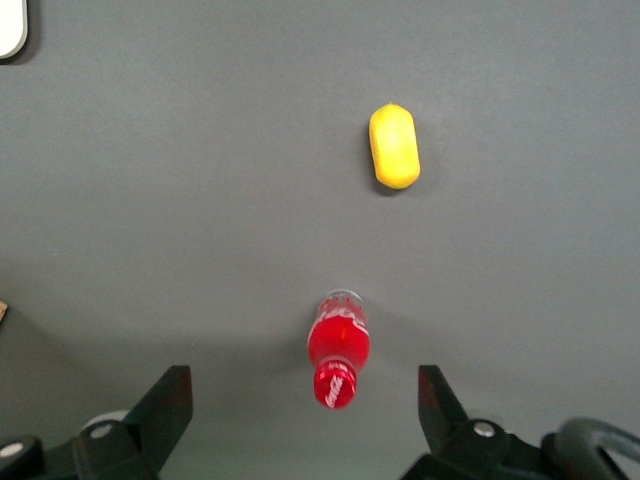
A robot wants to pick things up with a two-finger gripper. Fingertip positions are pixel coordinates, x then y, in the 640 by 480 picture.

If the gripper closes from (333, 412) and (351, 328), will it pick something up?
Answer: Yes

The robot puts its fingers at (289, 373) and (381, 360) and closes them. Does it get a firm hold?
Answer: Yes

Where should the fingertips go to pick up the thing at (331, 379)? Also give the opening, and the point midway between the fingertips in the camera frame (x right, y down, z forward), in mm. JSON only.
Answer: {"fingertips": [[301, 367], [370, 371]], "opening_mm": 48, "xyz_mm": [7, 91, 270]}

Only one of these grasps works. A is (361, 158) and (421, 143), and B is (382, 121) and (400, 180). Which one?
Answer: A

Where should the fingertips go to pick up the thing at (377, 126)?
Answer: [[360, 155], [421, 143]]

